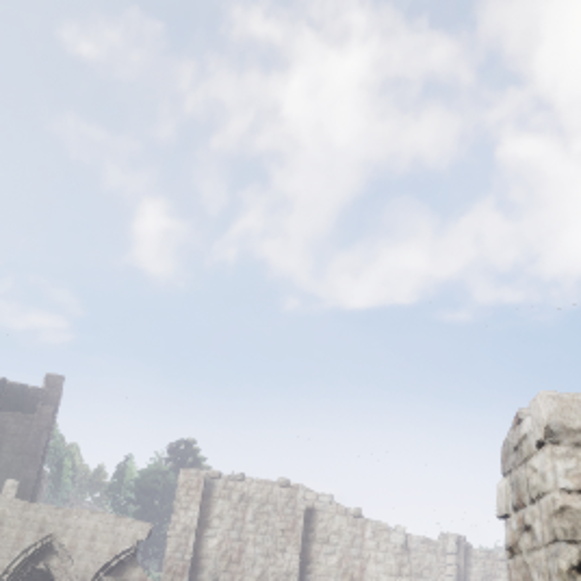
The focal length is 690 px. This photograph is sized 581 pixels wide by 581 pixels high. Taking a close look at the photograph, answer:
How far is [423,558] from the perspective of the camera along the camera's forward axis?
135 feet

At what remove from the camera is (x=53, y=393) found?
59265mm

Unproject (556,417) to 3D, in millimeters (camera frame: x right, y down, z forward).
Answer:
(1983, 993, 5400)

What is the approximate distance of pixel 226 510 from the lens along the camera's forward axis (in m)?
33.2

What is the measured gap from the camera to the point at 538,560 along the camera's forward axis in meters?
5.35

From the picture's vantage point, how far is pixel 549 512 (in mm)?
5199

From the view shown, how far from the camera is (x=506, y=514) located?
242 inches

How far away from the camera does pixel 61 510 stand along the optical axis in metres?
32.8

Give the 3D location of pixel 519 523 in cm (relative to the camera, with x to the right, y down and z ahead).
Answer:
(187, 197, 587)

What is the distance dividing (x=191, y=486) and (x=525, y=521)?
97.2ft

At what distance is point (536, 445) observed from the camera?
557 centimetres

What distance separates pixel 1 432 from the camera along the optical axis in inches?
2068

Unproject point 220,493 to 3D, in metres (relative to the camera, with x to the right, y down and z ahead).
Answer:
(-3.59, 10.17, 33.63)
